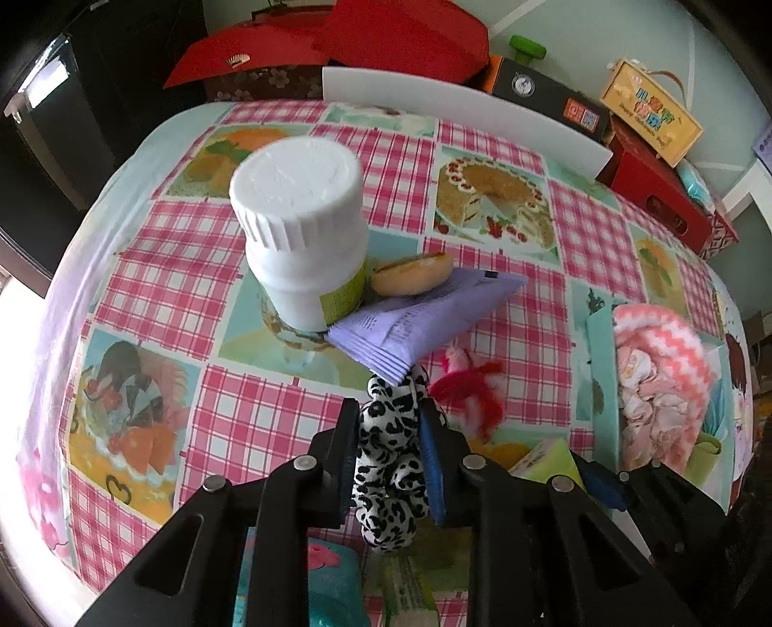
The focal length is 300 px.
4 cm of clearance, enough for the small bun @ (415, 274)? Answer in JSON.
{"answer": true}
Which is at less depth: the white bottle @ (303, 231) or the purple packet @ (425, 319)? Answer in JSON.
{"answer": "white bottle"}
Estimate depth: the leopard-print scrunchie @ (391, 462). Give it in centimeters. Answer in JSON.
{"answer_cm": 11.9}
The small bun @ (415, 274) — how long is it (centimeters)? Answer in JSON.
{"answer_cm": 5.1}
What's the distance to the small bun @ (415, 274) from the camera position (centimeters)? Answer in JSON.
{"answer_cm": 15.9}
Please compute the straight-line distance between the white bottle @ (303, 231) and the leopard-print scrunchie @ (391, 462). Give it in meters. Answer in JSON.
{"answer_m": 0.098}
